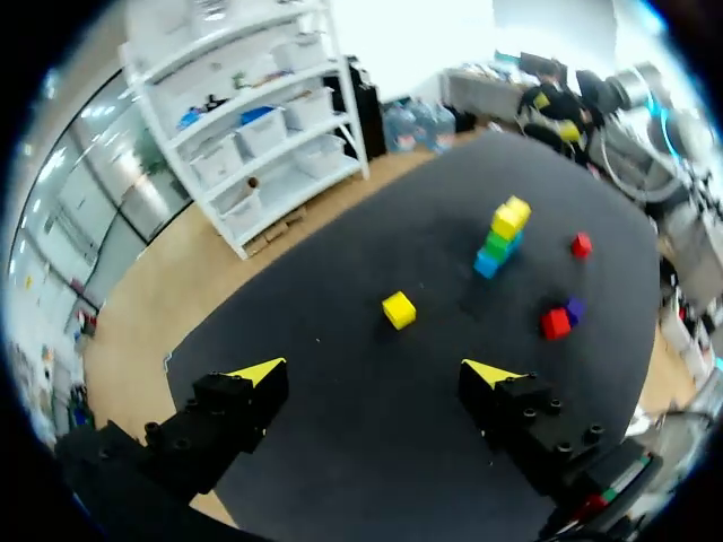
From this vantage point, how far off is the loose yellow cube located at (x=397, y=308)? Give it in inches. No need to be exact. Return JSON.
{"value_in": 12}
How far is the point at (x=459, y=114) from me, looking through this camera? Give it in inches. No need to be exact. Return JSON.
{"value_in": 76}
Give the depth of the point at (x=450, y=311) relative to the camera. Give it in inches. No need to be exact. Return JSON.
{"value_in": 12}
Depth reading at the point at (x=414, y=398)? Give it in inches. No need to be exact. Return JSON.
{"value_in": 10}
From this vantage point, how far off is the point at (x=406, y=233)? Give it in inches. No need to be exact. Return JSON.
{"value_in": 16}
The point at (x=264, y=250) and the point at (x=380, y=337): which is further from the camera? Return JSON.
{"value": "point at (x=264, y=250)"}
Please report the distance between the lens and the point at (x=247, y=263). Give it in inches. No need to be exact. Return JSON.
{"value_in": 58}
